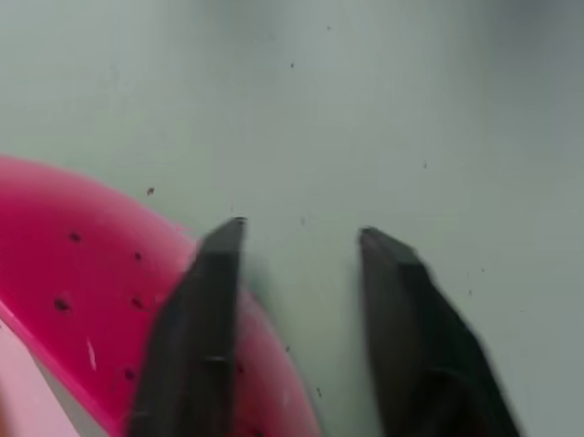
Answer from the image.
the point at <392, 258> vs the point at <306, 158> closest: the point at <392, 258>
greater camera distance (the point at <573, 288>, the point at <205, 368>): the point at <573, 288>
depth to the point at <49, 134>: 0.151 m
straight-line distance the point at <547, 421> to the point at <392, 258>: 0.094 m
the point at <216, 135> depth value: 0.151 m
